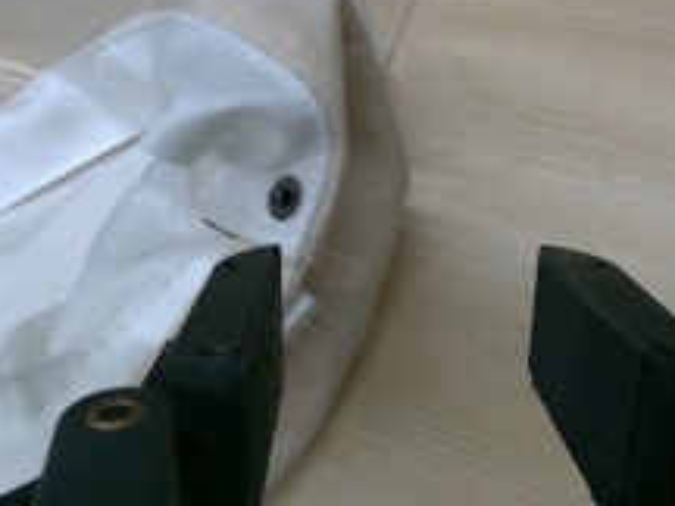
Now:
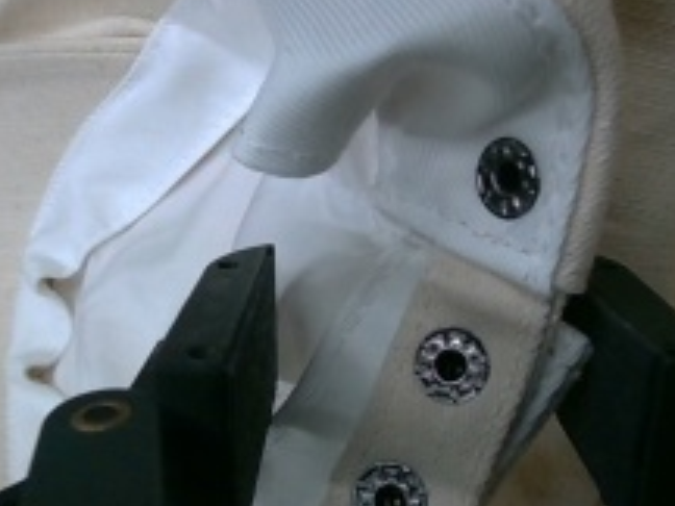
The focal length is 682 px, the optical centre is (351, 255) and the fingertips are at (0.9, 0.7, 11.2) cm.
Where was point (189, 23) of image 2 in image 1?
[70, 79]
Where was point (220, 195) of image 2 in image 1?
[63, 212]
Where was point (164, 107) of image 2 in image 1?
[30, 137]
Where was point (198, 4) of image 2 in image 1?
[82, 67]
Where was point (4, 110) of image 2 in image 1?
out of view
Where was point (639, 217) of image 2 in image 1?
[352, 254]
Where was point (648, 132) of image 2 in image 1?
[368, 205]
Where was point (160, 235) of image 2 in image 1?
[2, 236]
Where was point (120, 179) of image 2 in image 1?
out of view
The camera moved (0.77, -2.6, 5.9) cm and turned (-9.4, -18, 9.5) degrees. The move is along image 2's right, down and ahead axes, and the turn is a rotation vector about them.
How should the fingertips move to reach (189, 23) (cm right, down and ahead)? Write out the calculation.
Match in image 1: (70, 79)
Lens distortion: small
Corrected for the turn = (70, 79) rotated by (9.4, 18, -9.5) degrees = (258, 4)
Shift in x = 258 − 189 = 69 px
Pixels from centre = 258 − 351 = -93 px
Depth = (focal length × move right − pixels from centre × move ahead) ÷ shift = (682 × 0.77 − (-93) × 5.9) ÷ 69 = (525.14 − (-548.7)) ÷ 69 = 1073.84 ÷ 69 = 15.6 cm
Right of the camera = (x − centre x) × depth ÷ focal length = (189 − 351) × 15.6 ÷ 682 = -3.7 cm
Down from the camera = (y − centre y) × depth ÷ focal length = (23 − 255) × 15.6 ÷ 682 = -5.3 cm
Offset = (right, down, depth) − fingertips = (-3.7, -5.3, 15.6) − (0.9, 0.7, 11.2) = (-4.6, -6.0, 4.4) cm
Between the fingers? no
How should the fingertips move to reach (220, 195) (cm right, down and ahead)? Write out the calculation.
Match in image 1: (63, 212)
Lens distortion: small
Corrected for the turn = (63, 212) rotated by (9.4, 18, -9.5) degrees = (277, 134)
Shift in y = 134 − 195 = -61 px
Pixels from centre = 134 − 255 = -121 px
Depth = (focal length × move down − pixels from centre × move ahead) ÷ shift = (682 × (-2.6) − (-121) × 5.9) ÷ (-61) = (-1773.2 − (-713.9)) ÷ (-61) = -1059.3 ÷ (-61) = 17.4 cm
Right of the camera = (x − centre x) × depth ÷ focal length = (220 − 351) × 17.4 ÷ 682 = -3.3 cm
Down from the camera = (y − centre y) × depth ÷ focal length = (195 − 255) × 17.4 ÷ 682 = -1.5 cm
Offset = (right, down, depth) − fingertips = (-3.3, -1.5, 17.4) − (0.9, 0.7, 11.2) = (-4.2, -2.2, 6.2) cm
Between the fingers? no
